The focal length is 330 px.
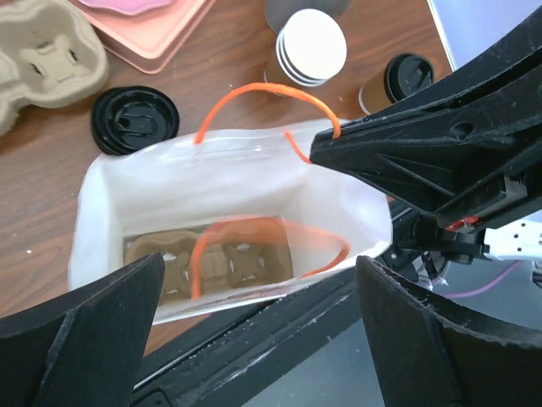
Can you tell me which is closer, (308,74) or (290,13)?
(308,74)

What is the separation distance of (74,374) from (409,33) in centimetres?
73.5

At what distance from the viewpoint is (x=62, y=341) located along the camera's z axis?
0.08 meters

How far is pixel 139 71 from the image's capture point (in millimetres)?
453

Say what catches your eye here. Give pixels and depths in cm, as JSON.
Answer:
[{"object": "takeout coffee", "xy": [405, 78], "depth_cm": 49.7}, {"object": "loose black lid", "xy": [134, 120], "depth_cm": 40.5}, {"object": "pulp cup carrier", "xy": [229, 263], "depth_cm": 46.0}]

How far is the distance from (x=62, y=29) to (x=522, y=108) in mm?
465

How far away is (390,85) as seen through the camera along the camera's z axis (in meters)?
0.50

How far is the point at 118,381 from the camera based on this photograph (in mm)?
104

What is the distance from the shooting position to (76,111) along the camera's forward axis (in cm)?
42.5

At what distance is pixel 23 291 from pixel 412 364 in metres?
0.47

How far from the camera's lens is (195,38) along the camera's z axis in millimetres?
482

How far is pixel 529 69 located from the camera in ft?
0.43

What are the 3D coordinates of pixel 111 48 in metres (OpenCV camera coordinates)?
(-0.219, -0.209, 0.433)

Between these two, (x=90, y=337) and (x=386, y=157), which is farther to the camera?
(x=386, y=157)

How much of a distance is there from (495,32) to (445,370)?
0.78m

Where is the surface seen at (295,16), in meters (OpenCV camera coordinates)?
(0.023, -0.237, 0.410)

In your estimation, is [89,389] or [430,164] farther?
[430,164]

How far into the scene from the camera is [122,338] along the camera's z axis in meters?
0.11
